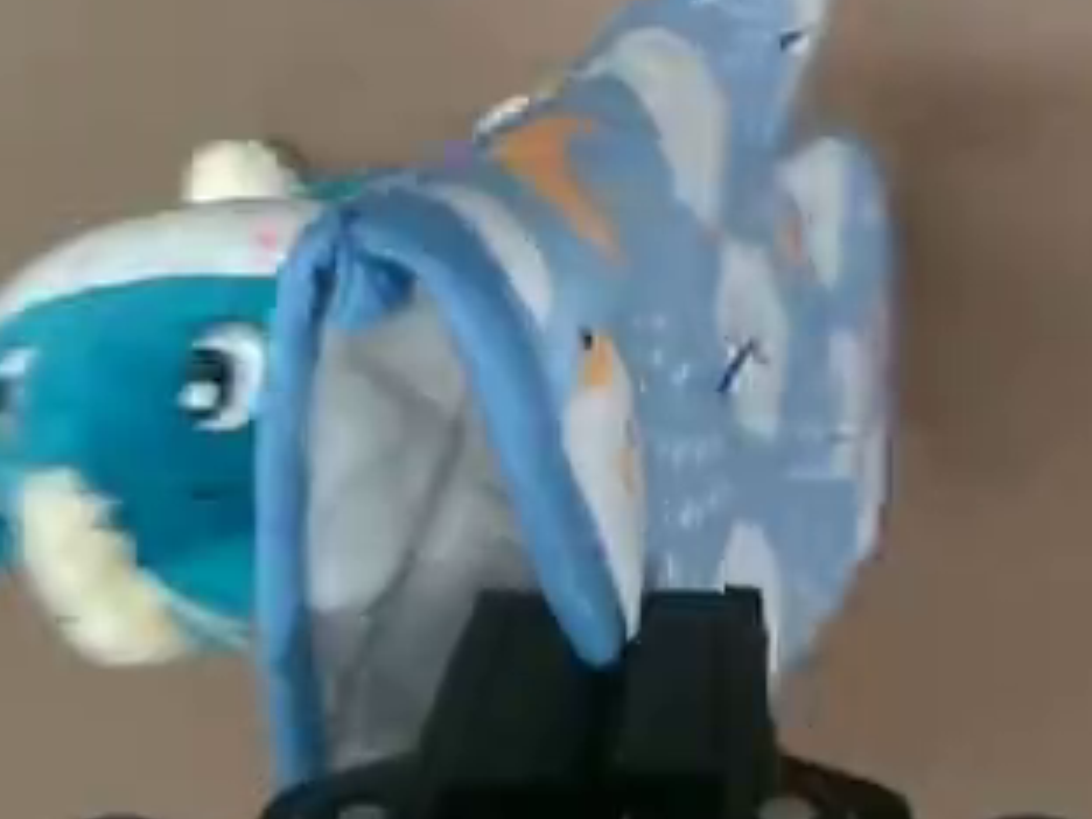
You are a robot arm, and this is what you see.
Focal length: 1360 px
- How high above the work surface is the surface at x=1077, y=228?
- It's 0.000 m up.
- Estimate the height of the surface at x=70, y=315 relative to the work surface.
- Its height is 0.162 m.
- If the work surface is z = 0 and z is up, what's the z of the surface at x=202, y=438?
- It's 0.177 m up.
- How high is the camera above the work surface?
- The camera is at 0.448 m.
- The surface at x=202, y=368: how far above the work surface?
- Its height is 0.171 m.
